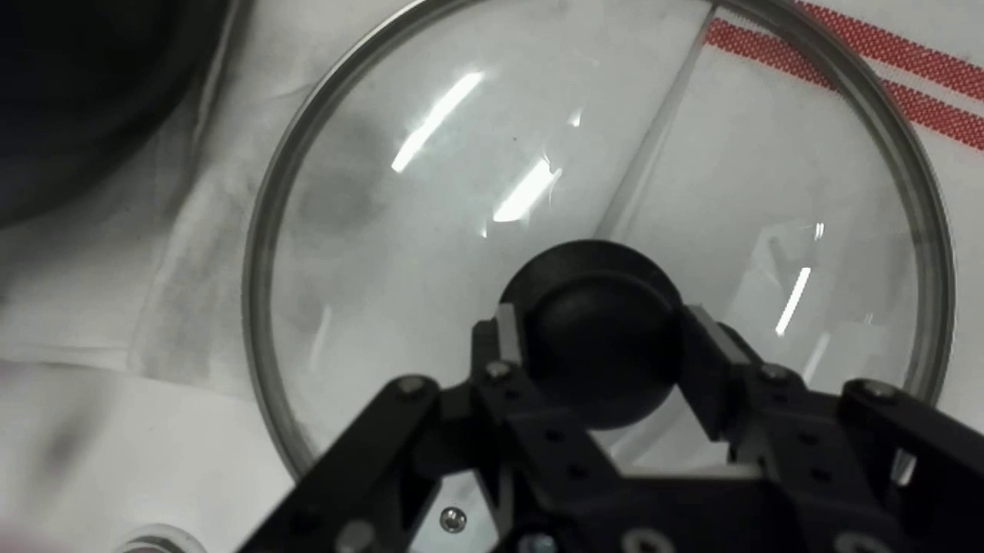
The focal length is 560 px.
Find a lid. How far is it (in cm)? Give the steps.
Pixel: (520, 125)
Endpoints: (249, 249), (930, 170)
Span in the image = sqrt((930 - 249)**2 + (249 - 170)**2) = 686 px
True span ~ 24.0 cm
Depth = focal length * true span / span in the image = 560 * 24.0 / 686 = 19.6 cm
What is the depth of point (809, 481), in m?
0.087
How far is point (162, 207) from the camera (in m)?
0.214
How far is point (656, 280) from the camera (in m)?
0.164
